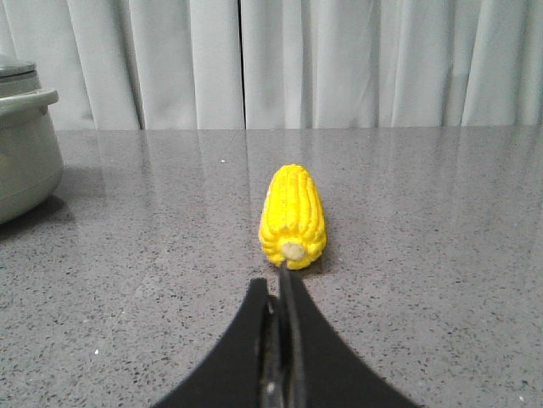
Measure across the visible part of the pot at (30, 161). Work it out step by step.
Physical span ≈ 14.1 cm
Opposite edges: (31, 63), (31, 208)
Apparent span = 208 - 63 = 145 px
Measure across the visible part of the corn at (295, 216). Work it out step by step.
Physical span ≈ 4.8 cm
Opposite edges: (261, 216), (323, 216)
Apparent span = 323 - 261 = 62 px
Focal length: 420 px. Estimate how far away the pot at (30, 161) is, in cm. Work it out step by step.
Depth = focal length × physical span / apparent span = 420 × 14.1 / 145 = 40.8 cm
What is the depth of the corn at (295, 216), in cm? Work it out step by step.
Depth = focal length × physical span / apparent span = 420 × 4.8 / 62 = 32.5 cm
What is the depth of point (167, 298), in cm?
29.0
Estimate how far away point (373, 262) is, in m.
0.326
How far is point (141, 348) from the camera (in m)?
0.246
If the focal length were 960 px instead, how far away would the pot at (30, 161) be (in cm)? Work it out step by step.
Depth = focal length × physical span / apparent span = 960 × 14.1 / 145 = 93.4 cm
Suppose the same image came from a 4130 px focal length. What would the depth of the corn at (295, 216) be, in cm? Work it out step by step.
Depth = focal length × physical span / apparent span = 4130 × 4.8 / 62 = 319.7 cm
